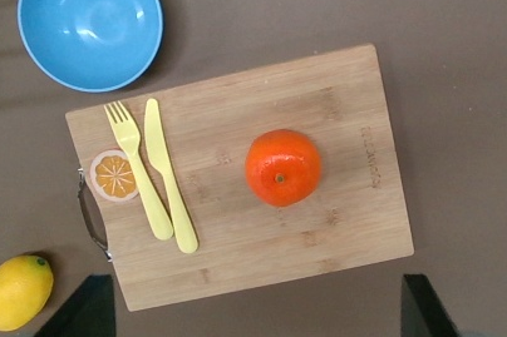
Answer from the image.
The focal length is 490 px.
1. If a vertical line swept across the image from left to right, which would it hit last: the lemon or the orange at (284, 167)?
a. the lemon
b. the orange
b
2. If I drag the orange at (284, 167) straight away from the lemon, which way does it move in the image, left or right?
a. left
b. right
b
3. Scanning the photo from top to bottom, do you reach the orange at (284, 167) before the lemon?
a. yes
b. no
a
